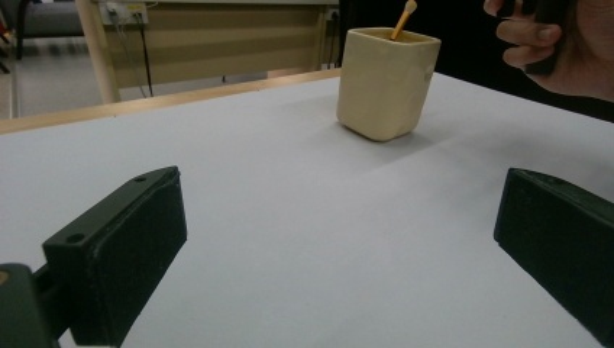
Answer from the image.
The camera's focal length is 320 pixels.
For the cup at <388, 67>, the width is 4.0 in.
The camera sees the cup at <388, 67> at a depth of 12.5 in.
